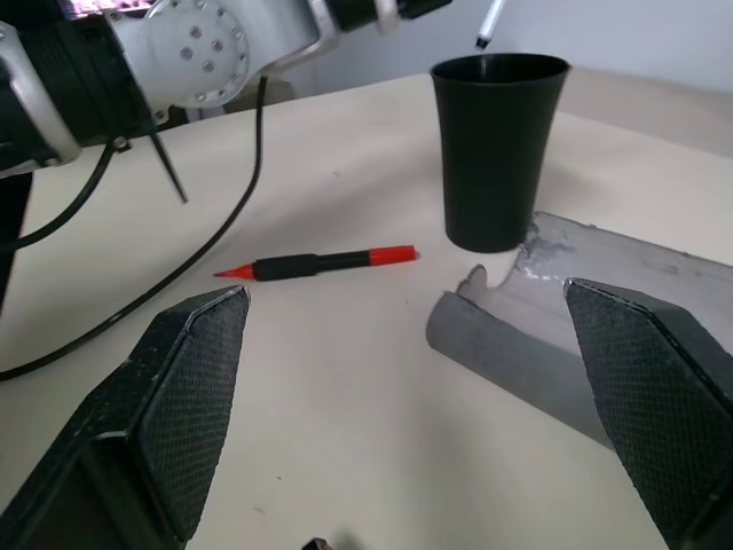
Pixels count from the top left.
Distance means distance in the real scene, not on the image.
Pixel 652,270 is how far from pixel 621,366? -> 7.9 inches.
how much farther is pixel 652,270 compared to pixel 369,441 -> 1.6 inches.
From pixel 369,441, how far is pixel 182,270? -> 7.7 inches.
